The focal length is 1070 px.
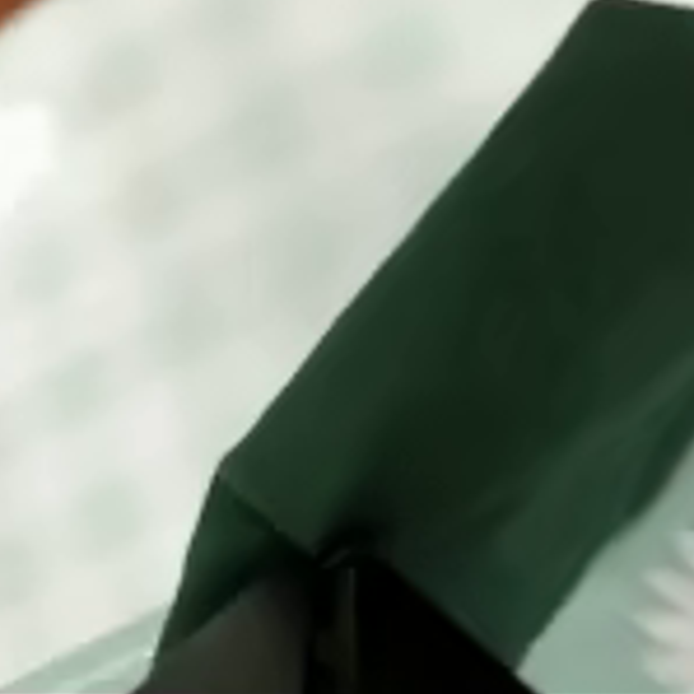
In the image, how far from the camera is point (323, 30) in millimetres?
568

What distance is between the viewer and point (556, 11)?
0.510m

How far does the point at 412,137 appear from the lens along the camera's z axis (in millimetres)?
540

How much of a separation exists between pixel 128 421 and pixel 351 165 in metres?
0.189

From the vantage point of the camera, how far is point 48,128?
0.637m

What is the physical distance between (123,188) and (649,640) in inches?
14.44

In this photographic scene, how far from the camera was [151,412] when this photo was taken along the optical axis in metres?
0.589

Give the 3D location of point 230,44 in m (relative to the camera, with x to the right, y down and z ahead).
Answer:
(-0.064, -0.166, 0.586)

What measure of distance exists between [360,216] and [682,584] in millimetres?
234

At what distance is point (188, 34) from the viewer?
0.601 m

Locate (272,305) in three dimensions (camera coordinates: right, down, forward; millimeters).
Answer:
(-39, -22, 564)

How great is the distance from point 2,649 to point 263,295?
26.3cm

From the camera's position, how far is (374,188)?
54.7cm

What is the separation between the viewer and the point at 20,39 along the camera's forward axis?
2.103 feet

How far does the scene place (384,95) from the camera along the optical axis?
548mm

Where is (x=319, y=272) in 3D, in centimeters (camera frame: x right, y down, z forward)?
(-1.5, -3.9, 55.5)

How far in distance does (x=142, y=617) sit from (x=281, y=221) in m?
0.230

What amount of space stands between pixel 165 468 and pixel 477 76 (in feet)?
0.863
